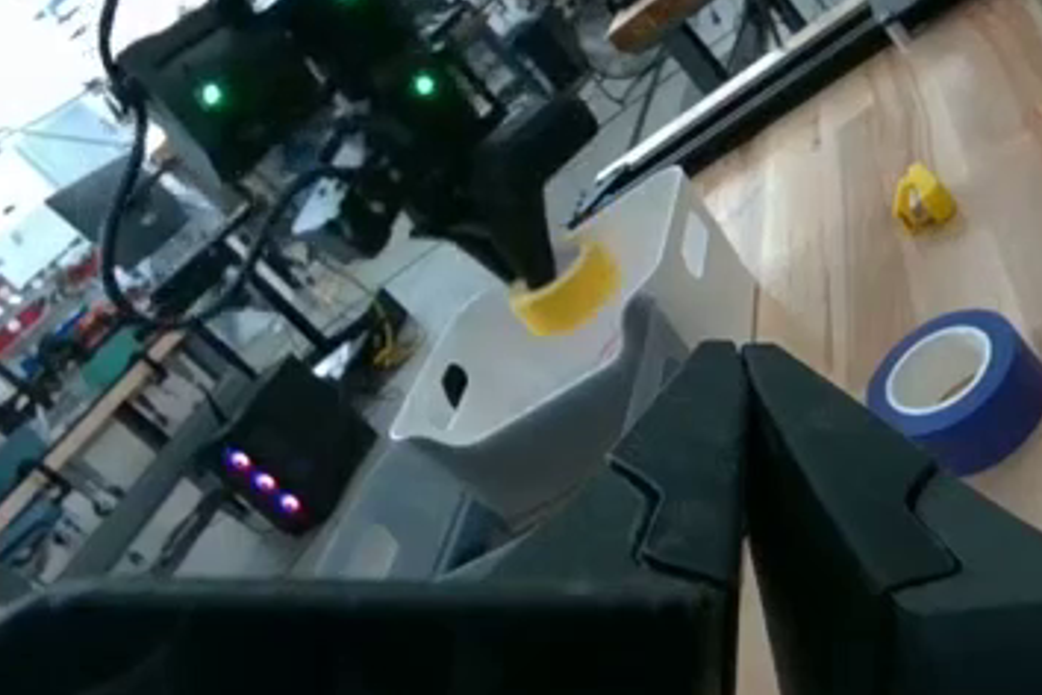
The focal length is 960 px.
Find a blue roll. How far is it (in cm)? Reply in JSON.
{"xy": [961, 378], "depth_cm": 34.7}
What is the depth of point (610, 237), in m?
0.58
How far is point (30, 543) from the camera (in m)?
3.21
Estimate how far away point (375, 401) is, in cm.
421.9
